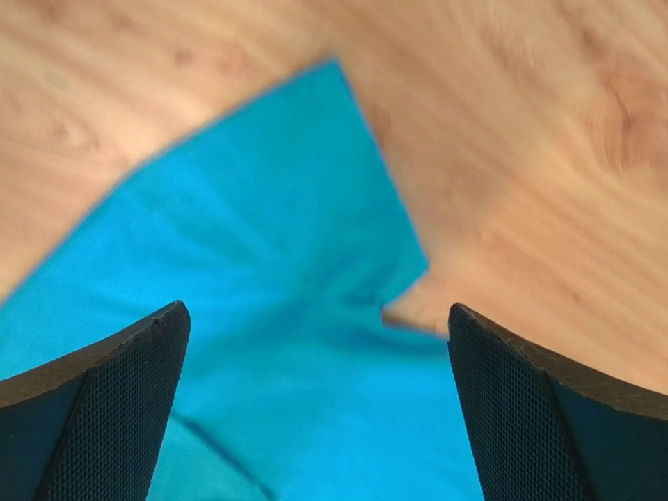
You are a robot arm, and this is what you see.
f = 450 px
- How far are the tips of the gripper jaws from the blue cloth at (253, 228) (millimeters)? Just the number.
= 134
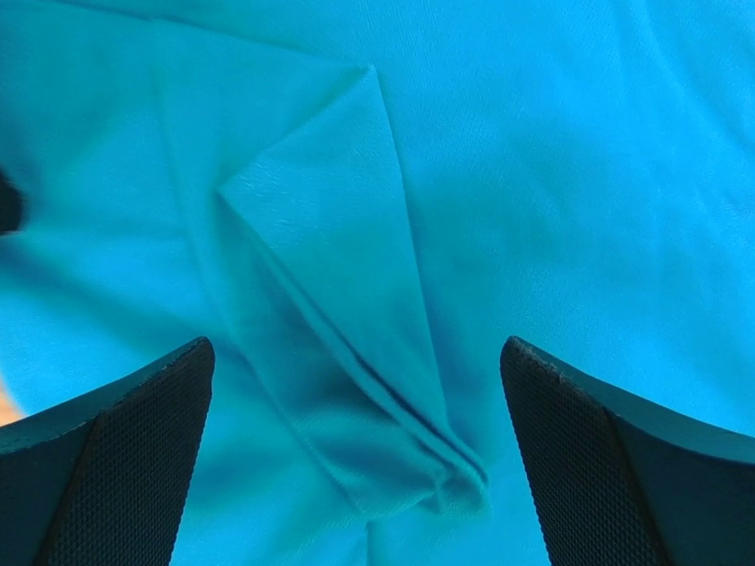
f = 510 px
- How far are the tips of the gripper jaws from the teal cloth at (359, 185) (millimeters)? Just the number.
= 55
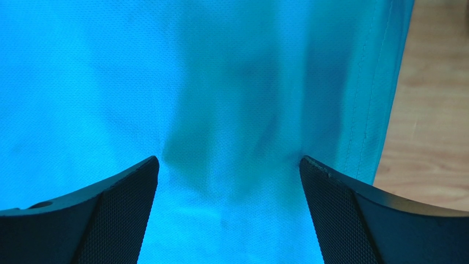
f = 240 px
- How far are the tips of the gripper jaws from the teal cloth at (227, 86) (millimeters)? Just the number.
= 45
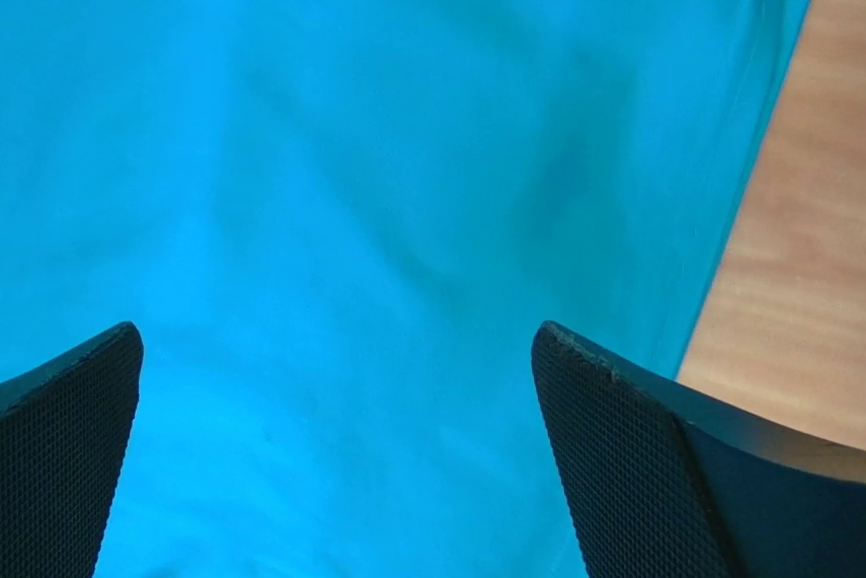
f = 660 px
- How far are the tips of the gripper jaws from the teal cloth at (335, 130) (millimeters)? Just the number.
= 133
